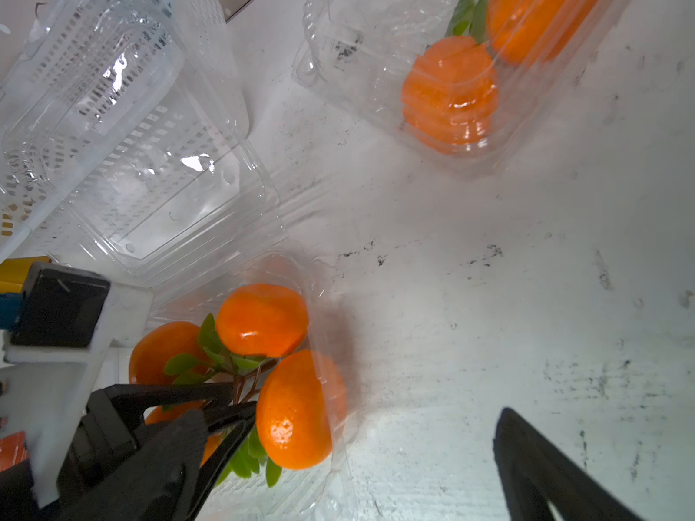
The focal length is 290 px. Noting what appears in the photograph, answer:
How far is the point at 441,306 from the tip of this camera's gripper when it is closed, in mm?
118

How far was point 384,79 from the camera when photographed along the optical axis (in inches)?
9.52

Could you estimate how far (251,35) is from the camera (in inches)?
13.06

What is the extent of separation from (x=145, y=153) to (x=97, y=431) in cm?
20.2

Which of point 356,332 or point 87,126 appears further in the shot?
point 87,126

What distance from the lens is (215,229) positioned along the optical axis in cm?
30.9

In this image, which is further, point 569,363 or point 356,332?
point 356,332

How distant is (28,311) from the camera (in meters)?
0.117

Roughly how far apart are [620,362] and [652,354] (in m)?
0.013

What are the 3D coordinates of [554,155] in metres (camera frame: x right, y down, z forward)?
(0.126, -0.060, 0.178)

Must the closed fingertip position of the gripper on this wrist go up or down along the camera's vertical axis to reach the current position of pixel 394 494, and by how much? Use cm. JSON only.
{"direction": "down", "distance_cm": 9.2}

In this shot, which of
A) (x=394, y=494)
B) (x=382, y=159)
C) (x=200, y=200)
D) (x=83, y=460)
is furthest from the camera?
(x=200, y=200)

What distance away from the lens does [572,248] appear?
0.167m

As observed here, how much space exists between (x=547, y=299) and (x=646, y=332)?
4.4 centimetres

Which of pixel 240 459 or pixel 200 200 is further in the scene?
pixel 200 200

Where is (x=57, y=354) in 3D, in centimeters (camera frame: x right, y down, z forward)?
(-12.3, 3.7, 12.5)

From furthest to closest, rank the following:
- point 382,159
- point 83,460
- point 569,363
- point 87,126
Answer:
point 87,126 → point 382,159 → point 569,363 → point 83,460

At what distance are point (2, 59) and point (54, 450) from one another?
1.781ft

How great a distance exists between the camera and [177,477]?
83 mm

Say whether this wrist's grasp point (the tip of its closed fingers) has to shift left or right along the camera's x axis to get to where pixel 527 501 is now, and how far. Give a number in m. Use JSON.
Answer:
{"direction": "right", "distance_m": 0.049}

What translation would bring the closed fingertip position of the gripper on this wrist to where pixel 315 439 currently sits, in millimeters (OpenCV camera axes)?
(-20, 46, 74)

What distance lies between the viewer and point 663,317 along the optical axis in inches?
5.73

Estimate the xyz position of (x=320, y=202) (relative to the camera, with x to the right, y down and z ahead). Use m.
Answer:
(-0.023, -0.046, 0.252)

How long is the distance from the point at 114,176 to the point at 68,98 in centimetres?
26.7

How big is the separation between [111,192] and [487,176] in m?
0.335

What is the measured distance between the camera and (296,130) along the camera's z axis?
0.913ft

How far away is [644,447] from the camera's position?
0.142 metres
